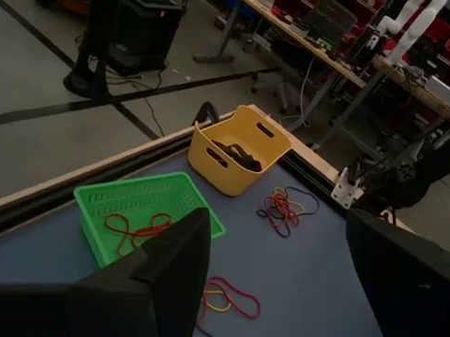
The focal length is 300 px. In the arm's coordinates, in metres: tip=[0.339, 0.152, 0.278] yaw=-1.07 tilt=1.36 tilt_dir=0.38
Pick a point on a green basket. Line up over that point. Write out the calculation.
Green basket: at (136, 197)
Going straight down, the gripper lands: below the image
Offset right in the image ≈ -0.060 m
Offset up in the image ≈ 0.234 m
Image right, in the arm's axes = (cos(yaw), sin(yaw)) = (cos(-1.07), sin(-1.07)) = (0.480, -0.877)
Image up, in the arm's axes = (-sin(yaw), cos(yaw)) = (0.877, 0.480)
Move = offset right · image right + offset up · image up = -0.060 · (0.480, -0.877) + 0.234 · (0.877, 0.480) = (0.176, 0.165) m
New position = tip + move = (0.339, 0.152) + (0.176, 0.165) = (0.515, 0.317) m
Length of the move = √(0.176² + 0.165²) = 0.241 m
Lined up before the move (within 0.02 m)? 0.241 ≥ 0.02, so no
